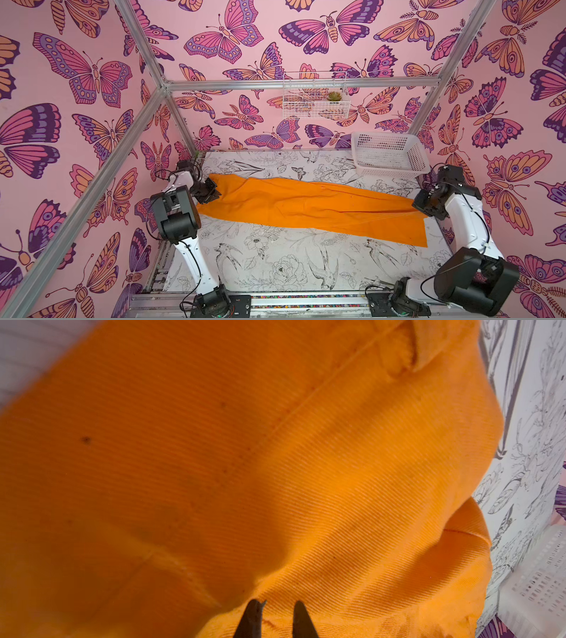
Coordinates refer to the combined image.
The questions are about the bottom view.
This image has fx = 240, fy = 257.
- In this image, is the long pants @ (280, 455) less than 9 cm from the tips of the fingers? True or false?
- True.
